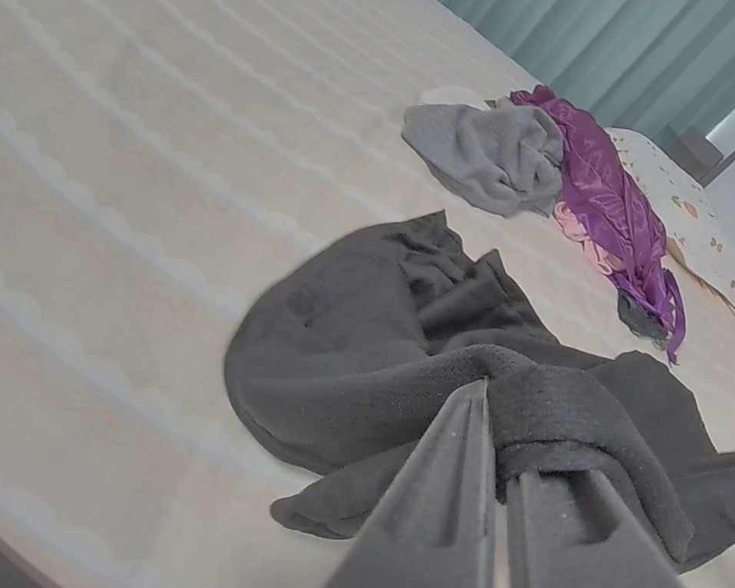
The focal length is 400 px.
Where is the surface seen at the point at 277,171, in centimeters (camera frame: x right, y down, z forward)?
(-7.8, -9.8, 33.0)

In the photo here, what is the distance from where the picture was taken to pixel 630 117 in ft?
4.316

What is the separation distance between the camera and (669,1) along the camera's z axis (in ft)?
3.015

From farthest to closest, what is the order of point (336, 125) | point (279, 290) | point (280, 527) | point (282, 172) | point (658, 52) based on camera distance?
1. point (658, 52)
2. point (336, 125)
3. point (282, 172)
4. point (279, 290)
5. point (280, 527)

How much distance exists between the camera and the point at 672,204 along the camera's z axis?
69.1 centimetres

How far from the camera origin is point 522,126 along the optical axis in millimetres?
408

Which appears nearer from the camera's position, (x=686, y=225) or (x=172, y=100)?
(x=172, y=100)

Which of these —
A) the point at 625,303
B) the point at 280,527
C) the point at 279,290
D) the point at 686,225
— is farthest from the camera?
the point at 686,225

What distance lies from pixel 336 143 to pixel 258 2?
0.278m

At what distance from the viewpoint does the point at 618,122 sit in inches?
53.17

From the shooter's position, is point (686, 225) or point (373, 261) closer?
point (373, 261)

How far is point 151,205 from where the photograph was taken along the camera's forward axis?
260 millimetres

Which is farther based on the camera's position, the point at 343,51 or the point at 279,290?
the point at 343,51

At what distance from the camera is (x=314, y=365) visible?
22.0cm

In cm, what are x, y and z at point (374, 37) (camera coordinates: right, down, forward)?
(-1.2, -42.0, 58.7)

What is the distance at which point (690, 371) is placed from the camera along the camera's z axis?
1.490ft

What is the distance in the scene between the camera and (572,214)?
0.519 metres

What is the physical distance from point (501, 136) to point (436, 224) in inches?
6.13

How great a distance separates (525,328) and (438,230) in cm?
11.7

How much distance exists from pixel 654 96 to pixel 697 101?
0.210 m

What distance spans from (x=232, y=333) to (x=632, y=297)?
493 mm

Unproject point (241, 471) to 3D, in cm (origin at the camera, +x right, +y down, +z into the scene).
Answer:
(-6.7, 9.1, 20.9)

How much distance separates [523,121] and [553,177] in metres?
0.102
